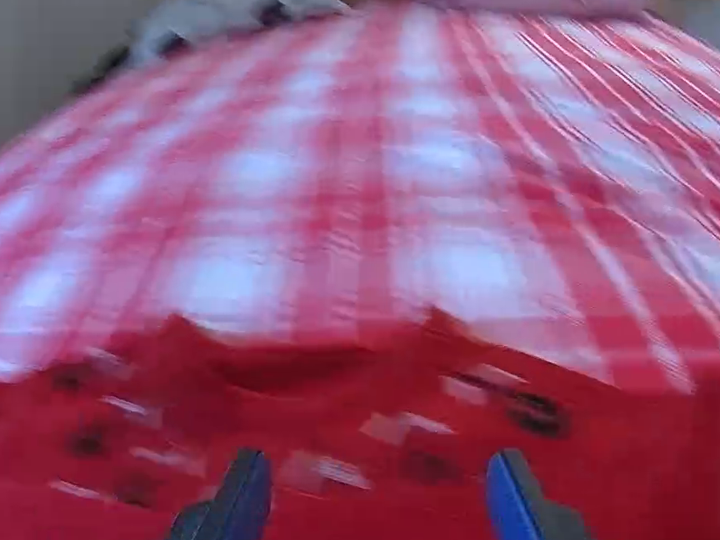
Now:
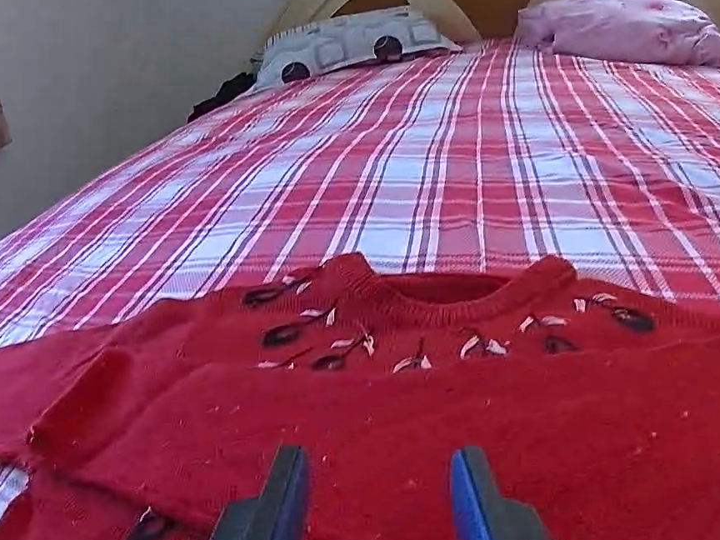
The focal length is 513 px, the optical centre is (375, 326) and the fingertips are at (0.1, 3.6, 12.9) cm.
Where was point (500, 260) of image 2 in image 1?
[374, 306]
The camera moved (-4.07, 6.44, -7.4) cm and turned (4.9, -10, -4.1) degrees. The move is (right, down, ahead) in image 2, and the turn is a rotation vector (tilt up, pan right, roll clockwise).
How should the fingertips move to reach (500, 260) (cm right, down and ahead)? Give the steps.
Match in image 1: (374, 306)
Lens distortion: small
Corrected for the turn = (374, 306) rotated by (-4.9, 10, 4.1) degrees = (464, 353)
Disparity in y = 353 - 260 = 93 px
Pixels from centre = 353 - 326 = 27 px
Depth = (focal length × move down - pixels from centre × move ahead) / disparity = (513 × 6.44 - 27 × (-7.4)) / 93 = (3303.72 - (-199.8)) / 93 = 3503.52 / 93 = 37.7 cm
Right of the camera ≈ 9.4 cm
Down from the camera ≈ -4.9 cm
Offset = (right, down, depth) - fingertips = (9.4, -4.9, 37.7) - (0.1, 3.6, 12.9) = (9.3, -8.5, 24.8) cm
Between the fingers? no
